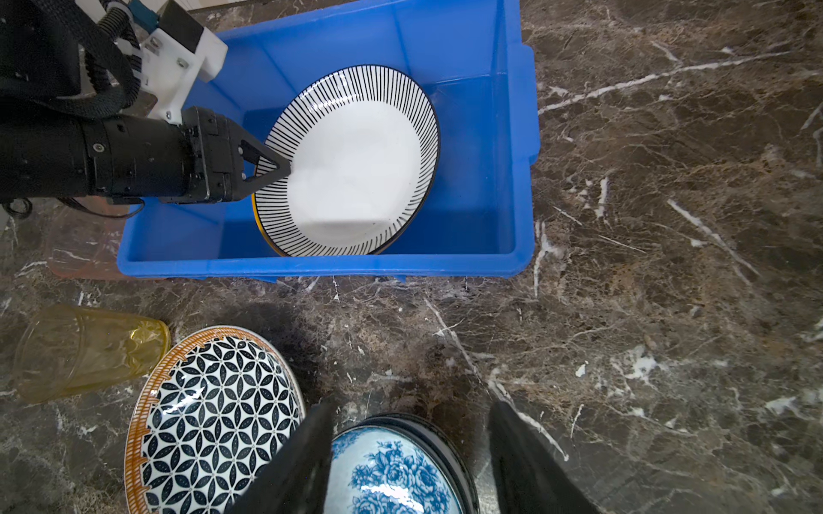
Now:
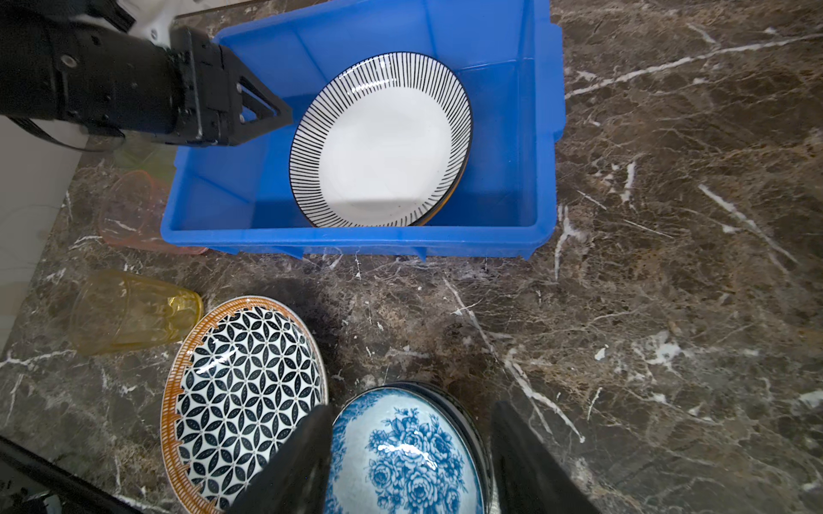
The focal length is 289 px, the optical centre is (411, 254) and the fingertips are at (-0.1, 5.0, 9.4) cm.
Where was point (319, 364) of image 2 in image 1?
[297, 395]
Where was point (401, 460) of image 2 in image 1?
[386, 495]
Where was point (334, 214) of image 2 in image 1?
[306, 240]
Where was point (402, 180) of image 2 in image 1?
[372, 197]
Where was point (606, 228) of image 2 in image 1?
[582, 244]
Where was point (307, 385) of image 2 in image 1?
[285, 416]
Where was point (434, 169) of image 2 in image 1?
[405, 184]
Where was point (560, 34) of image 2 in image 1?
[531, 54]
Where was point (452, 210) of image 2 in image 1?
[427, 225]
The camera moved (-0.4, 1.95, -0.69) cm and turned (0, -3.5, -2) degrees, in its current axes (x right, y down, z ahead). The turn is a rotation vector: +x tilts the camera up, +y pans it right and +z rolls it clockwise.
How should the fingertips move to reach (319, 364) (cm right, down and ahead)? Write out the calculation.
Match in image 1: (297, 395)
Lens distortion: small
Without the rotation = (297, 395) rotated by (0, 3.5, 2) degrees = (312, 388)
Shift in y = 388 - 364 = 24 px
Pixels from centre = 388 - 254 = 134 px
Depth = (focal length * move down - pixels from centre * move ahead) / shift = (289 * 1.95 - 134 * (-0.69)) / 24 = (563.55 - (-92.46)) / 24 = 656.01 / 24 = 27.3 cm
Right of the camera ~ -8.8 cm
Down from the camera ~ 9.7 cm
Offset = (right, down, depth) - fingertips = (-8.8, 9.7, 27.3) - (-0.1, 5.0, 9.4) = (-8.7, 4.7, 17.9) cm
If I closed now, would that point be between the fingertips? no
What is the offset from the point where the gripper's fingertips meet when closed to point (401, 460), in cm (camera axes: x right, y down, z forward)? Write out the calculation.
Match in image 1: (386, 495)
Lens distortion: small
Without the rotation = (386, 495) rotated by (0, 3.5, 2) degrees = (395, 493)
Shift in y = 493 - 460 = 33 px
Pixels from centre = 493 - 254 = 239 px
Depth = (focal length * move down - pixels from centre * move ahead) / shift = (289 * 1.95 - 239 * (-0.69)) / 33 = (563.55 - (-164.91)) / 33 = 728.46 / 33 = 22.1 cm
Right of the camera ~ -0.8 cm
Down from the camera ~ 14.8 cm
Offset = (right, down, depth) - fingertips = (-0.8, 14.8, 22.1) - (-0.1, 5.0, 9.4) = (-0.7, 9.8, 12.7) cm
If I closed now, would that point be between the fingertips? no
